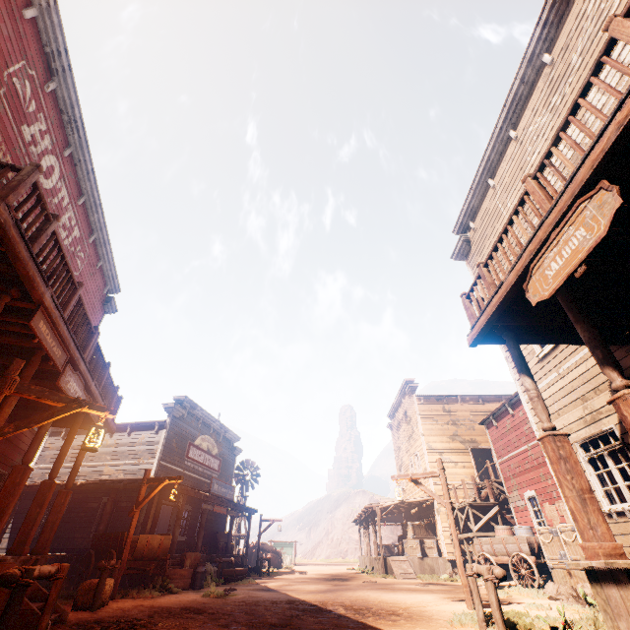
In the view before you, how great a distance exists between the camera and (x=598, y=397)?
24.0ft

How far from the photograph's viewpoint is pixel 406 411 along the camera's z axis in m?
27.5

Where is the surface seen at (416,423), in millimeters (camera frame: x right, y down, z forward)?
(7894, 8428, 24406)

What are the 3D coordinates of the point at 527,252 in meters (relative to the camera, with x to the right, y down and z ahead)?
(3.28, -0.97, 4.86)

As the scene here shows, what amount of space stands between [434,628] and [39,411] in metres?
12.4

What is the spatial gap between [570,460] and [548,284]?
9.15 feet

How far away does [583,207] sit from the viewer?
383 centimetres

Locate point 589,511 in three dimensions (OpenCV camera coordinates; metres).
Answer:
(3.89, 2.78, 4.46)

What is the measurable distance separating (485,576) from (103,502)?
1859 centimetres

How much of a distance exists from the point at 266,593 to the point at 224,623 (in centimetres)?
581

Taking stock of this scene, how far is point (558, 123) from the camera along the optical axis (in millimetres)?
8508

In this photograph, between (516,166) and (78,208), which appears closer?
(516,166)

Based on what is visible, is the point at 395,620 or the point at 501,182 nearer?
the point at 395,620

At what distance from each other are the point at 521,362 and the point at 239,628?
23.0ft

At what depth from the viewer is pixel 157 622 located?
6105 mm

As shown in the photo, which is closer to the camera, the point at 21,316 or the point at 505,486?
the point at 21,316

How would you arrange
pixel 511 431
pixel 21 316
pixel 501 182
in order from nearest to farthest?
pixel 21 316 < pixel 501 182 < pixel 511 431

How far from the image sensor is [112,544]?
34.8 ft

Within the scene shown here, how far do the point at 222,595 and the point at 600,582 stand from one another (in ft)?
33.4

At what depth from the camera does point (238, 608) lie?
769cm

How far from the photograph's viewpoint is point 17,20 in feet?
25.7

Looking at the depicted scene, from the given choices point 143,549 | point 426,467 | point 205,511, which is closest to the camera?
point 143,549

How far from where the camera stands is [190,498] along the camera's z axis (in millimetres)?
19531
